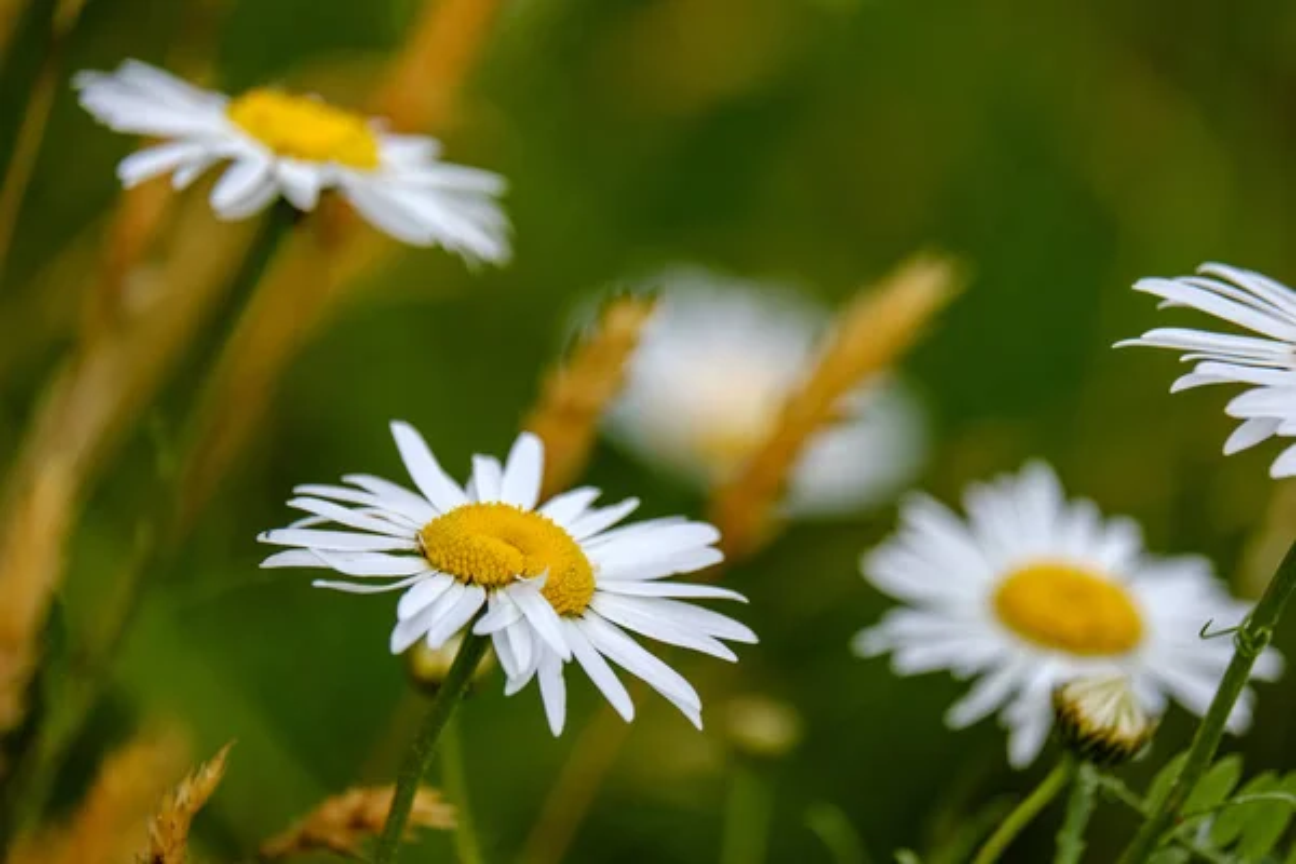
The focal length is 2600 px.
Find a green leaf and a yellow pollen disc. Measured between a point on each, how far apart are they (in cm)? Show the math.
Green leaf: pixel (1253, 819), depth ≈ 24.8 cm
Yellow pollen disc: pixel (510, 551), depth ≈ 23.4 cm
Difference in the image plane ≈ 7.5 cm
Depth difference = 24.8 - 23.4 = 1.4 cm
Total distance = √(difference in the image plane² + depth difference²) = √(7.5² + 1.4²) = 7.6 cm
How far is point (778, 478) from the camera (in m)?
0.323
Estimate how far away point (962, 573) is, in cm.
33.6
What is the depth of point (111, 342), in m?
0.334
